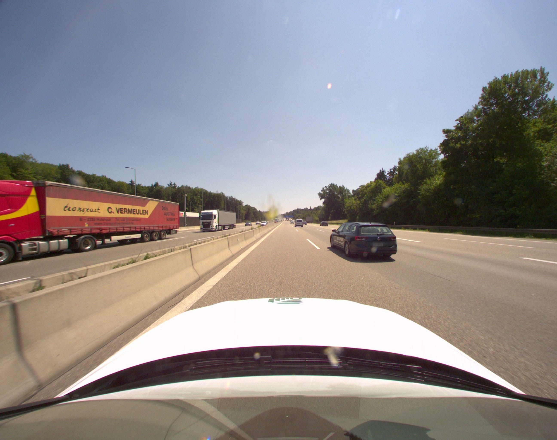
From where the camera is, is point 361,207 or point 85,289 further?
point 361,207

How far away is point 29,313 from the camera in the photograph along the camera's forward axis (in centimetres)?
198

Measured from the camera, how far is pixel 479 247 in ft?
35.9

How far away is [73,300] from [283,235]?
60.0 feet

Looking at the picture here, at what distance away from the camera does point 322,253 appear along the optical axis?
30.8 ft

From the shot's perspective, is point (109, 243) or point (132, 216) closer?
point (109, 243)

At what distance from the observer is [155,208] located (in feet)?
66.2

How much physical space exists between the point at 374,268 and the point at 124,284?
621 cm

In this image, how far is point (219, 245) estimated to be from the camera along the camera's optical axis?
7.82 m

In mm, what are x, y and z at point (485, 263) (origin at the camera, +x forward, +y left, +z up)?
(7099, -6933, -1489)

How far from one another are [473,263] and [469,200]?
88.2 ft

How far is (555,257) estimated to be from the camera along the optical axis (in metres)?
7.97

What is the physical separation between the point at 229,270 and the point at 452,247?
11.7 m

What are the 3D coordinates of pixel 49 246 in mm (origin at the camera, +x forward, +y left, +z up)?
(11099, 12414, -1485)

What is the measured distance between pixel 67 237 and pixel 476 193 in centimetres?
3982

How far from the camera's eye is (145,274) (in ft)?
12.0

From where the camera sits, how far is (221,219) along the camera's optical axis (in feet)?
132

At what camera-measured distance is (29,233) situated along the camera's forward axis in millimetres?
10246

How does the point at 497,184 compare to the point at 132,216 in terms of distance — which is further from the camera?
the point at 497,184

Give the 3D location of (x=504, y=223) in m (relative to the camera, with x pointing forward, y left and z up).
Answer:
(23.76, -25.28, -0.51)

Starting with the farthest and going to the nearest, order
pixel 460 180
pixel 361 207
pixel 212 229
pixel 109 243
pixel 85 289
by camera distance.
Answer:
1. pixel 361 207
2. pixel 212 229
3. pixel 460 180
4. pixel 109 243
5. pixel 85 289

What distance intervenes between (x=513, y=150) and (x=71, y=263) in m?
39.5

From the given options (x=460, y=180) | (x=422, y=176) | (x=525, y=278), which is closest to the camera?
(x=525, y=278)
